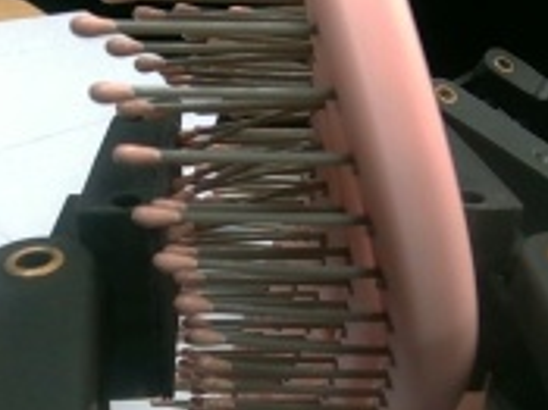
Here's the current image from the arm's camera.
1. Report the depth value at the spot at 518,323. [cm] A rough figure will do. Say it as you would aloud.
Eight centimetres.
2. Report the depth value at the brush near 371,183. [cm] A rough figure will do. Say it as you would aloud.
Seven centimetres.
